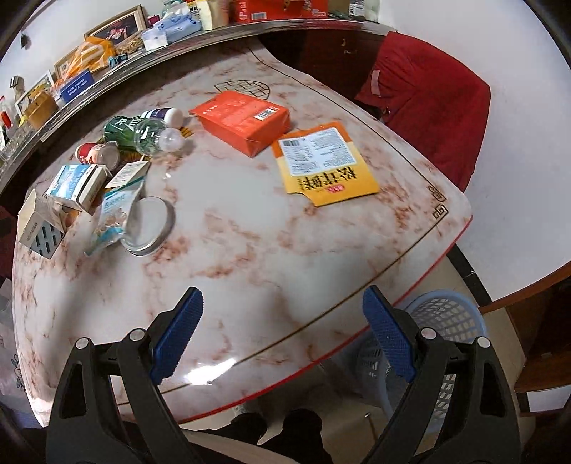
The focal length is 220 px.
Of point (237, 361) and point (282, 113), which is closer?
point (237, 361)

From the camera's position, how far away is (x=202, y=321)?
0.205 meters

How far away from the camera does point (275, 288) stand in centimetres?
22.0

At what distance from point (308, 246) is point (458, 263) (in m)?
1.221

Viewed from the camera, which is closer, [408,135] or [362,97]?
[408,135]

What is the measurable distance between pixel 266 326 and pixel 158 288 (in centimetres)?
13.4

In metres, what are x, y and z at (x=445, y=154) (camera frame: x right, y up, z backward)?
(0.526, 0.244, -0.539)

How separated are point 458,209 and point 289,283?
0.917 feet

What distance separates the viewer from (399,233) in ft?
0.801

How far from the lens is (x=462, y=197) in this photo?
267mm

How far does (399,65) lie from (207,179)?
78.8 cm

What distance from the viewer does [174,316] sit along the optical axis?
80 mm

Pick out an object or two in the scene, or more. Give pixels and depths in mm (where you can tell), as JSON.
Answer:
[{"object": "green bottle", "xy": [132, 134], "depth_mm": 282}, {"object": "pale snack pouch", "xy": [114, 218], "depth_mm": 230}, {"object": "yellow packet", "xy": [325, 168], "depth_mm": 290}, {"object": "round metal lid", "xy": [150, 225], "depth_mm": 256}, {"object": "blue mesh basket", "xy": [450, 321]}, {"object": "marble-patterned table", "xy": [250, 228], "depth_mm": 255}]

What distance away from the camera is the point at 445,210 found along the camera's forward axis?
0.257 meters

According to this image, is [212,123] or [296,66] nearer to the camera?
[212,123]

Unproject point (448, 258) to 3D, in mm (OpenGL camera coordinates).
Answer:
(964, -168, -1015)

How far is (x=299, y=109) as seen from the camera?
1.207ft

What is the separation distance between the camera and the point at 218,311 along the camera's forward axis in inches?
8.24
